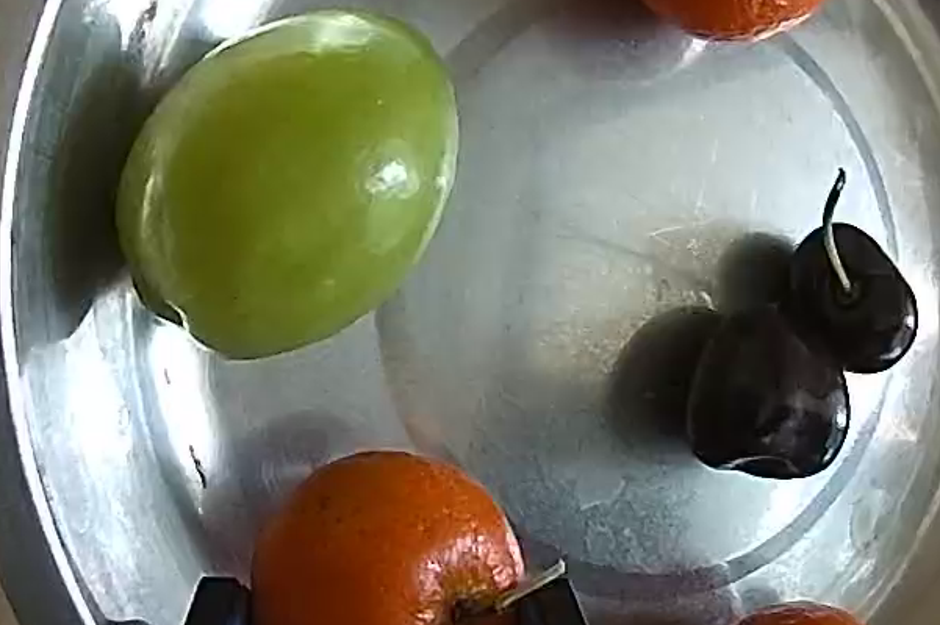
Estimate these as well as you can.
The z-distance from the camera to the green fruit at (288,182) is 0.112 meters.
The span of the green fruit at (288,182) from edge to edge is 0.038 meters.
